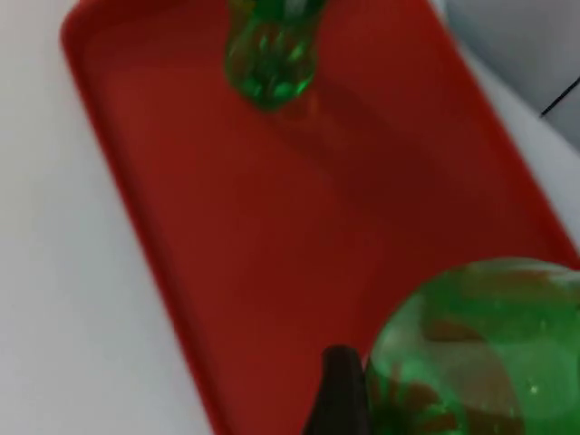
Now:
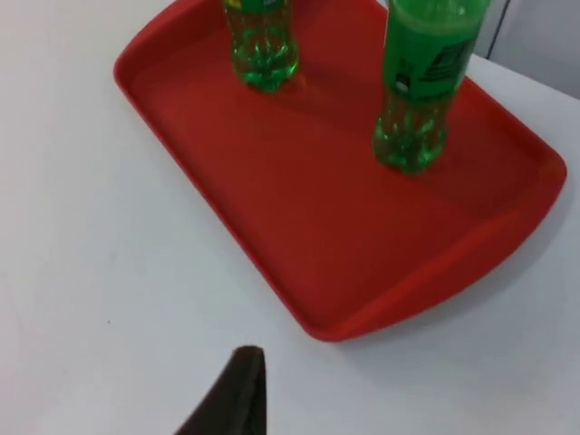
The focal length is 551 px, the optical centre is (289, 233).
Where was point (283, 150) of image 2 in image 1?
[268, 203]
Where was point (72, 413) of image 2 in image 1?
out of view
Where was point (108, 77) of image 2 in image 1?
[51, 30]
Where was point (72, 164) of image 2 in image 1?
out of view
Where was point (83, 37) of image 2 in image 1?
out of view
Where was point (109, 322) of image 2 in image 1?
out of view
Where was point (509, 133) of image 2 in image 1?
[559, 249]
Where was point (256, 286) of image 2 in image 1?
[195, 395]
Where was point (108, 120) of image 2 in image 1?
[40, 98]
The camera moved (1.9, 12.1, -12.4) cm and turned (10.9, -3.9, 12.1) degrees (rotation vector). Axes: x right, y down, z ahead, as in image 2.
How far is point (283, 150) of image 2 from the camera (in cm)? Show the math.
In image 1: (268, 203)
Lens distortion: small
Without the rotation = (268, 203) rotated by (-10.9, 3.9, -12.1) degrees = (311, 309)
Parallax in y = 309 - 150 = 159 px
Pixels from centre = 309 - 233 = 76 px
Depth = (focal length * move down - pixels from centre * move ahead) / parallax = (551 * 12.1 - 76 * (-12.4)) / 159 = (6667.1 - (-942.4)) / 159 = 7609.5 / 159 = 47.9 cm
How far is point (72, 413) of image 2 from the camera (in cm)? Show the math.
In image 1: out of view, so can't triangulate
Estimated depth ~ 39.3 cm
